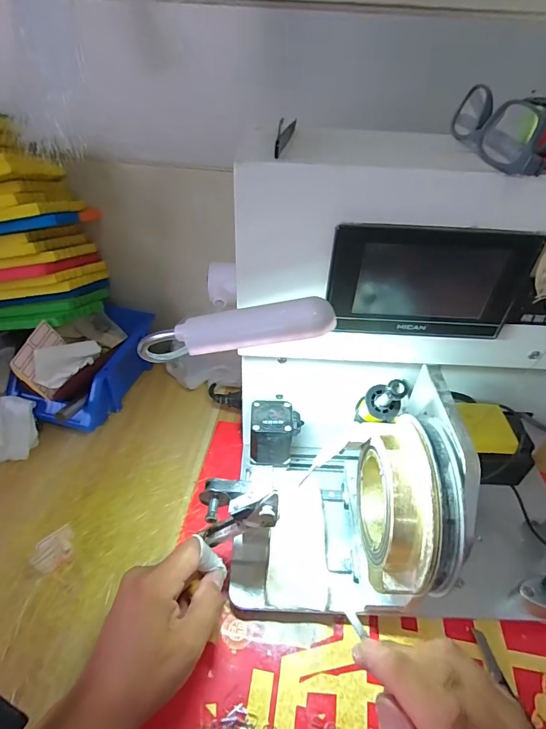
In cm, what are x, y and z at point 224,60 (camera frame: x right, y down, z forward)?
(-4.5, -27.8, 36.4)

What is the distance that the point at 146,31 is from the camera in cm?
31.0

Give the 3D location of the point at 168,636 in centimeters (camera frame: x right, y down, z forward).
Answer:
(-7.3, 19.0, 27.7)

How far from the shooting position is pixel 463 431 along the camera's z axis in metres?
0.26

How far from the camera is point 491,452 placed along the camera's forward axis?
1.165 ft

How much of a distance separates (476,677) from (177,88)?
0.48 meters

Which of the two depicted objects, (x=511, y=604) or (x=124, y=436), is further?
(x=124, y=436)

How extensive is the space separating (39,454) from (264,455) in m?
0.29

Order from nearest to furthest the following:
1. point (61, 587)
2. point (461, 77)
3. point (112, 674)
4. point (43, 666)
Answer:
1. point (112, 674)
2. point (43, 666)
3. point (61, 587)
4. point (461, 77)

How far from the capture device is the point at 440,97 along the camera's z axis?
1.397ft

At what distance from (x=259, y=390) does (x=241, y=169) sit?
228 millimetres

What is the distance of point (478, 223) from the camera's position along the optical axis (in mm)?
262

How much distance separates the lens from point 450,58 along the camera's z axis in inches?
15.85

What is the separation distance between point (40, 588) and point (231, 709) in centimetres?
20.1

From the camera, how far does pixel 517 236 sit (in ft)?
0.86

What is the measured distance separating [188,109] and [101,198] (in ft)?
0.61

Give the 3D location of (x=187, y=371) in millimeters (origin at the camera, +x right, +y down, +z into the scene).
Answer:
(-118, 10, 544)

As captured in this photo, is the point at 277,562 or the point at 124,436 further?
the point at 124,436

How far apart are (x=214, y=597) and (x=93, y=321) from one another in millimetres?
427

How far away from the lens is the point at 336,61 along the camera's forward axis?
406 millimetres

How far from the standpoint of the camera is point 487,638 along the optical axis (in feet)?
1.18

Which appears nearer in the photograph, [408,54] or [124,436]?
[408,54]

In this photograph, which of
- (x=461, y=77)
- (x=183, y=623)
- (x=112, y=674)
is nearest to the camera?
(x=112, y=674)
